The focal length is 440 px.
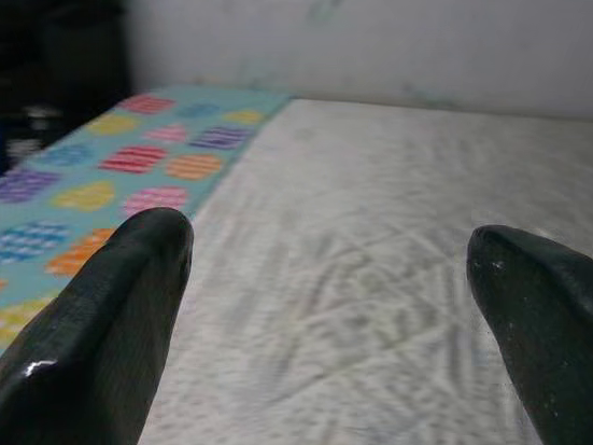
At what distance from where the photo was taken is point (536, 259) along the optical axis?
0.251ft

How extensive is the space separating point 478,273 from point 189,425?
1.517 ft

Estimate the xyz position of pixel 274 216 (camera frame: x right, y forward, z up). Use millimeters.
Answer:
(-42, 837, 13)

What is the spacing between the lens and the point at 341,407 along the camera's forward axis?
19.48 inches

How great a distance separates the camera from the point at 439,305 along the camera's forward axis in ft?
2.072

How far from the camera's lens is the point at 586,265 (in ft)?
0.237

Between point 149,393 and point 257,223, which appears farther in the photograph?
point 257,223

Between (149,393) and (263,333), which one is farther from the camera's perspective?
(263,333)

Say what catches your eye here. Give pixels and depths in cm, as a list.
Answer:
- blanket (85, 167): 100.6 cm

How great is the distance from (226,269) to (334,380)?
0.263 m

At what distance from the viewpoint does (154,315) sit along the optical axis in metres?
0.080

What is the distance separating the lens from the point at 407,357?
0.553 m

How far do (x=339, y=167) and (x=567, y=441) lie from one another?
3.147ft

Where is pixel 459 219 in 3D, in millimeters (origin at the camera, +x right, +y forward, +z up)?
(306, 826, 6)

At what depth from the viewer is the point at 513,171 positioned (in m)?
0.997

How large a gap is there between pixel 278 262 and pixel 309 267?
0.053 metres

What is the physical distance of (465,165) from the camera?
1.021 m

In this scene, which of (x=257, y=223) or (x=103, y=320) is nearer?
(x=103, y=320)
